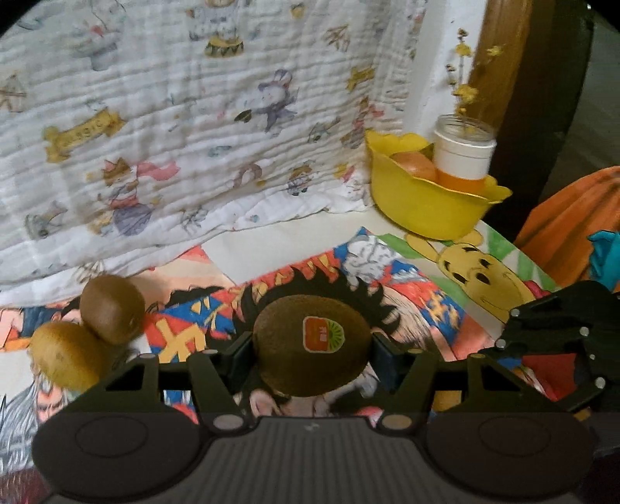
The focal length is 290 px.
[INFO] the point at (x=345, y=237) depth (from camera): 358 mm
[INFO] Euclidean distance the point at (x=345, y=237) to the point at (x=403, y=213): 87 mm
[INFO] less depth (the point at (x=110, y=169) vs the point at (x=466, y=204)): the point at (x=110, y=169)
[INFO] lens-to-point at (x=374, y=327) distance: 262 mm
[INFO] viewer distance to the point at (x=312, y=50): 234 mm
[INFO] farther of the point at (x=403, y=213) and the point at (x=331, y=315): the point at (x=403, y=213)
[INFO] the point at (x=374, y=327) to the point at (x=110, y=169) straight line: 278 mm
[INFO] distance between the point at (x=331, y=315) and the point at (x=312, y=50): 266 mm
